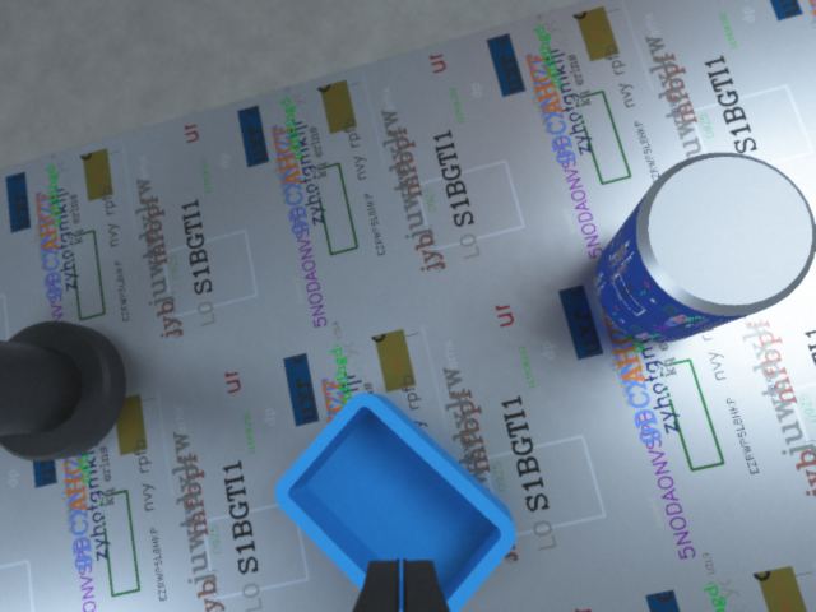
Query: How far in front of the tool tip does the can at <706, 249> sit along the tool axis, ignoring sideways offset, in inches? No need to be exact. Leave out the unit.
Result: 5
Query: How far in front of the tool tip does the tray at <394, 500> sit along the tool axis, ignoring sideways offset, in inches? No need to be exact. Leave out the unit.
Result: 9
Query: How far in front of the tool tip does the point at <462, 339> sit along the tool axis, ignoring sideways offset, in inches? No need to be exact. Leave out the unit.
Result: 10
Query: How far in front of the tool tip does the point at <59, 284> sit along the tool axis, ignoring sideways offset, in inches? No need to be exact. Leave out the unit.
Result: 12
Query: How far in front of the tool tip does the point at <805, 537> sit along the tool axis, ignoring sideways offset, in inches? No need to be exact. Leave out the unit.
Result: 7
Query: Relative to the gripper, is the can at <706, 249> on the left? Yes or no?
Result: No
